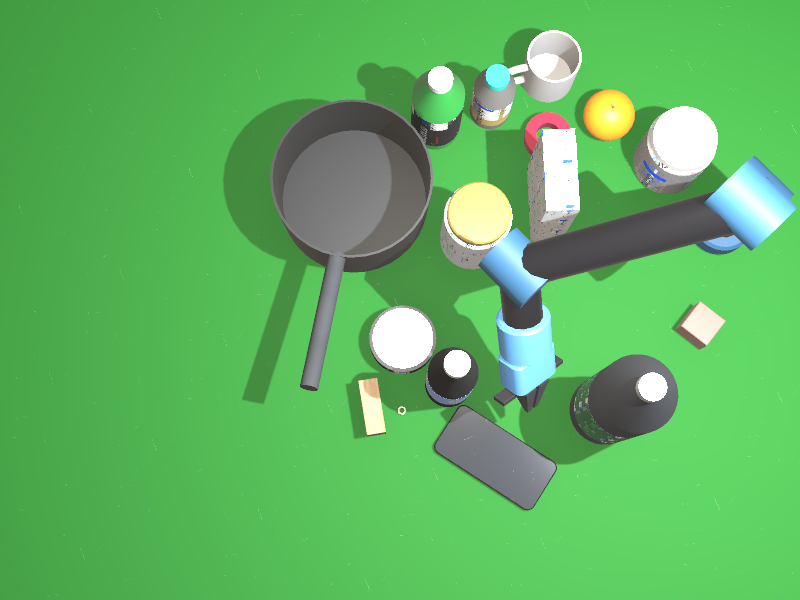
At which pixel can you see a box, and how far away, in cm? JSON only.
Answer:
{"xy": [553, 184], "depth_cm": 150.6}

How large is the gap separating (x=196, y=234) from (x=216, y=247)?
3.2 centimetres

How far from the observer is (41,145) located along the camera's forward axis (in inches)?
66.44

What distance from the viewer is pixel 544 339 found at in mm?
1429

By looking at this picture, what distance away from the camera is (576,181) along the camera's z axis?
150.7 centimetres

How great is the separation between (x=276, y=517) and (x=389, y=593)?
171 millimetres

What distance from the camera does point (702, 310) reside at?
1617mm

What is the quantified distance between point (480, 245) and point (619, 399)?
269mm

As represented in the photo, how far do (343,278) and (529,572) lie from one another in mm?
443

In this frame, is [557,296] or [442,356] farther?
[557,296]

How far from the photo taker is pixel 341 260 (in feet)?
5.086

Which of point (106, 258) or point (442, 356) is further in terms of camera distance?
point (106, 258)

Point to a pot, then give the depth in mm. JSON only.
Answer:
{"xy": [349, 198], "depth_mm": 1675}

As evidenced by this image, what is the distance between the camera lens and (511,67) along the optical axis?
163.9cm

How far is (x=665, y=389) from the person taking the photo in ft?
4.359

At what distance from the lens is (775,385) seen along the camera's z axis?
1643 mm

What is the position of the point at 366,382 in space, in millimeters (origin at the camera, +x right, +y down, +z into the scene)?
(-42, 104, 1603)

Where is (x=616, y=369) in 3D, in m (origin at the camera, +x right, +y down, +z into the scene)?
(0.237, 0.076, 1.396)
